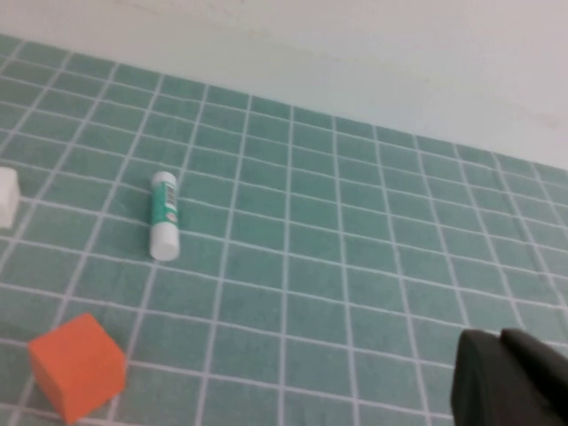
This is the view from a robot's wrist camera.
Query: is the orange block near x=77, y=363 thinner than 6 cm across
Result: Yep
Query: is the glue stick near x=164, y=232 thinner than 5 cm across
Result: Yep
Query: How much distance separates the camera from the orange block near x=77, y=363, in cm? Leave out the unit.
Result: 28.7
